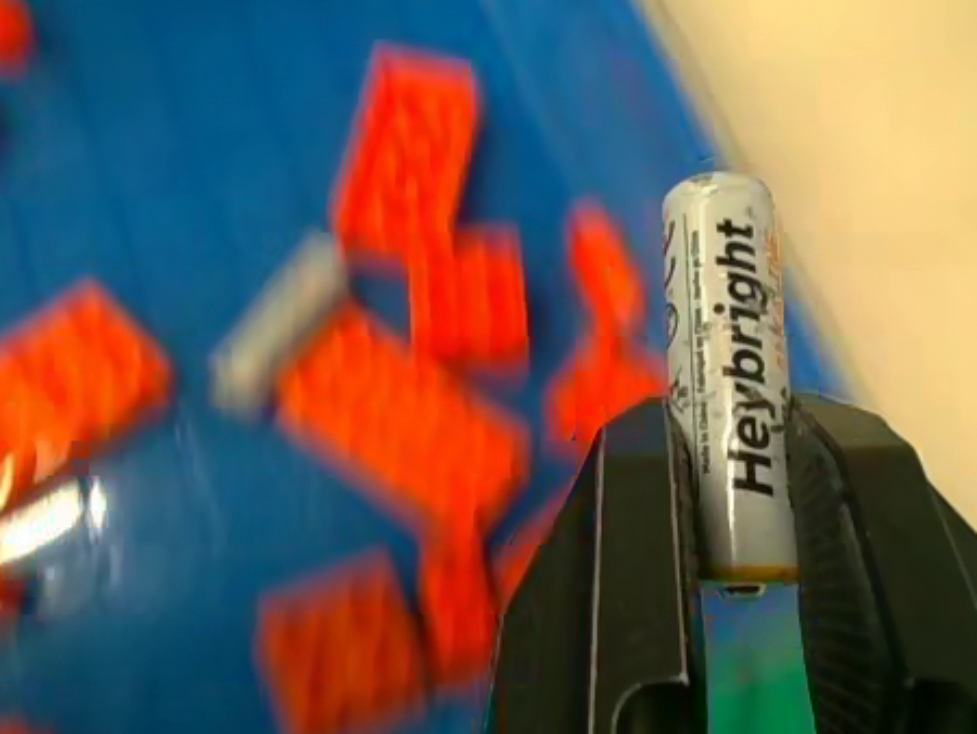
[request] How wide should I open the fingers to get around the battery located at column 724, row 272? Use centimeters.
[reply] 1.4 cm
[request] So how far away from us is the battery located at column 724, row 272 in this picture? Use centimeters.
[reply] 10.6 cm
